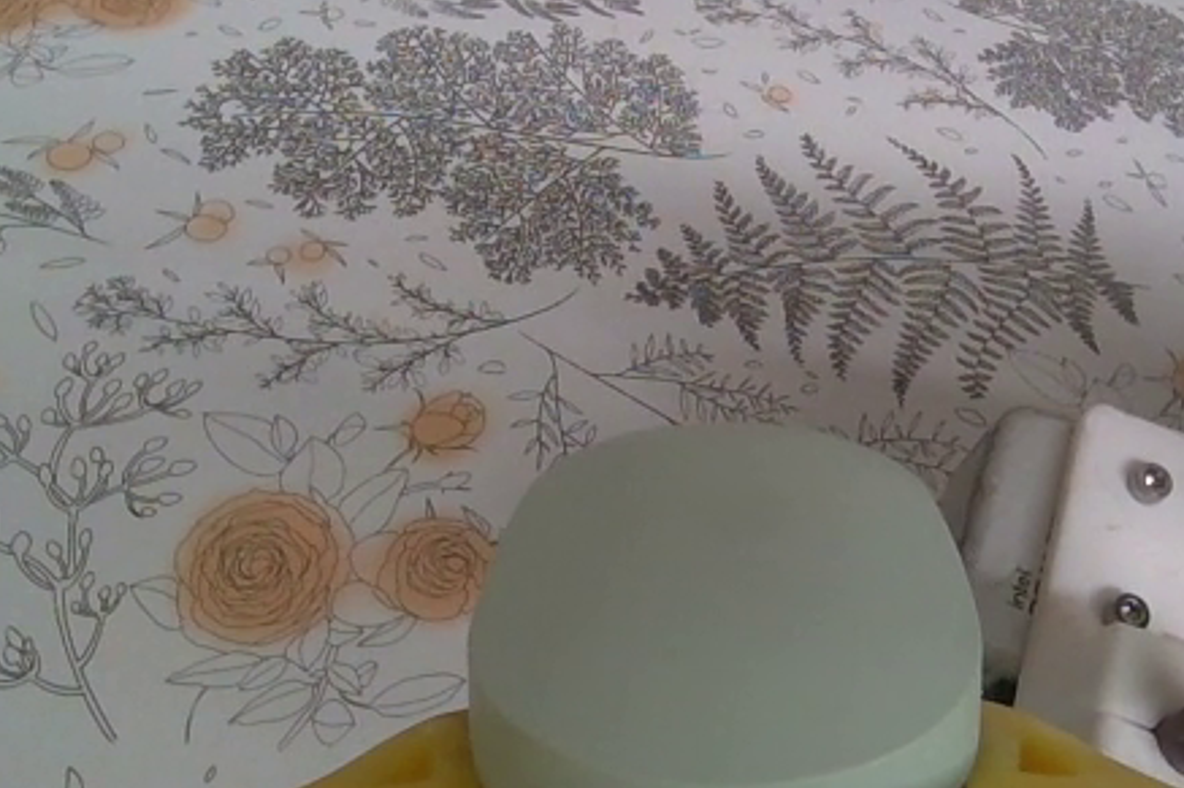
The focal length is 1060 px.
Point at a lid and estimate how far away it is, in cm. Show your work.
Location: (724, 643)
Opposite edges: (470, 656), (979, 656)
Size in pixels = 979 - 470 = 509 px
True size ≈ 3.6 cm
Distance from the camera = focal length · true size / size in pixels = 1060 · 3.6 / 509 = 7.5 cm
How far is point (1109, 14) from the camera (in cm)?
40.3
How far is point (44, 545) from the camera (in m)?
0.245
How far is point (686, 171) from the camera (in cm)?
33.1
